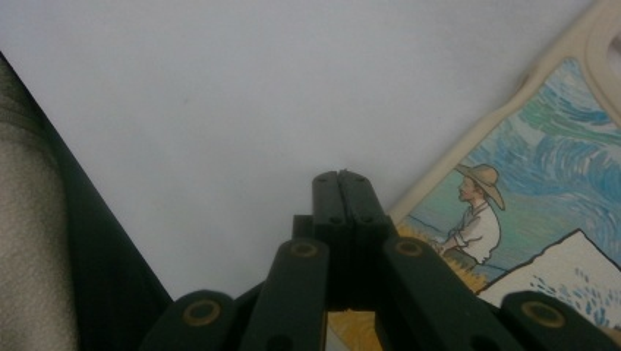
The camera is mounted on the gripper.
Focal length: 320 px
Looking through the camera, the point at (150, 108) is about 0.13 m away.
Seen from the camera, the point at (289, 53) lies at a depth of 0.13 m.
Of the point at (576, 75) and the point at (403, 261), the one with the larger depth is the point at (576, 75).
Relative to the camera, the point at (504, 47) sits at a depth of 0.11 m.
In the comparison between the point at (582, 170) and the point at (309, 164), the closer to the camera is the point at (582, 170).
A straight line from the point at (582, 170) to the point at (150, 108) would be 0.16 m long.
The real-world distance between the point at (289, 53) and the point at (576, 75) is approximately 0.10 m.
